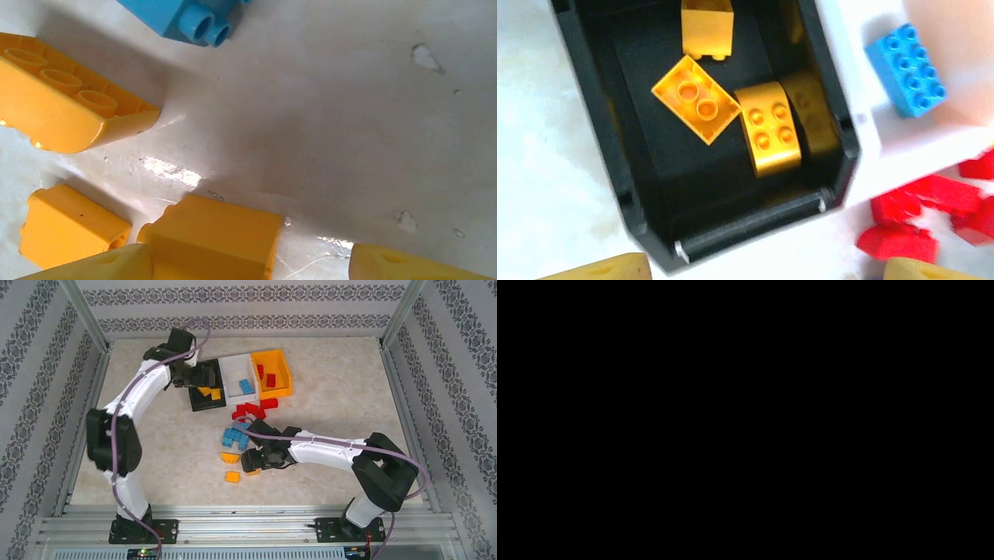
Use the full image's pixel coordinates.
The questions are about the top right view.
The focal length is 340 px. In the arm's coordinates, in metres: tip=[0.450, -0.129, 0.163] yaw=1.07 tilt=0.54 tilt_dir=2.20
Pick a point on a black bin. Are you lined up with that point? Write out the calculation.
Black bin: pixel (608, 136)
Spot straight below the gripper: (717, 205)
Offset right in the picture ≈ -0.056 m
Offset up in the picture ≈ 0.041 m
Picture right, in the arm's axes = (cos(yaw), sin(yaw)) = (cos(1.07), sin(1.07)) = (0.480, 0.877)
Picture up, in the arm's axes = (-sin(yaw), cos(yaw)) = (-0.877, 0.480)
Move = offset right * picture right + offset up * picture up = -0.056 * (0.480, 0.877) + 0.041 * (-0.877, 0.480) = (-0.063, -0.029) m
Target = tip + move = (0.450, -0.129) + (-0.063, -0.029) = (0.387, -0.158) m
Length of the move = sqrt((-0.063)^2 + (-0.029)^2) = 0.069 m
Lined up (within 0.02 m)? 0.069 >= 0.02, so no
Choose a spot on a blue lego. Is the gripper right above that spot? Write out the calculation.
Blue lego: pixel (907, 69)
Spot straight below the gripper: (717, 205)
Offset right in the picture ≈ 0.133 m
Offset up in the picture ≈ 0.095 m
Picture right, in the arm's axes = (cos(yaw), sin(yaw)) = (cos(1.07), sin(1.07)) = (0.480, 0.877)
Picture up, in the arm's axes = (-sin(yaw), cos(yaw)) = (-0.877, 0.480)
Move = offset right * picture right + offset up * picture up = 0.133 * (0.480, 0.877) + 0.095 * (-0.877, 0.480) = (-0.019, 0.162) m
Target = tip + move = (0.450, -0.129) + (-0.019, 0.162) = (0.431, 0.033) m
Length of the move = sqrt((-0.019)^2 + 0.162^2) = 0.163 m
Lined up (within 0.02 m)? 0.163 >= 0.02, so no
